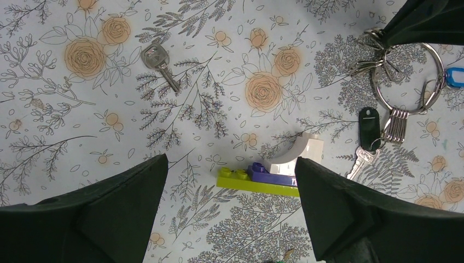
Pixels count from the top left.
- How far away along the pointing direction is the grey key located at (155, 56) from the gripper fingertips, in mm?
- Around 129 mm
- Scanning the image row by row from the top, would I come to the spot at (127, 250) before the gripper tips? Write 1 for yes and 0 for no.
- 0
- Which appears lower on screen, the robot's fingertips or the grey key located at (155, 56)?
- The robot's fingertips
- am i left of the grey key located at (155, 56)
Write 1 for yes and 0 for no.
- 0
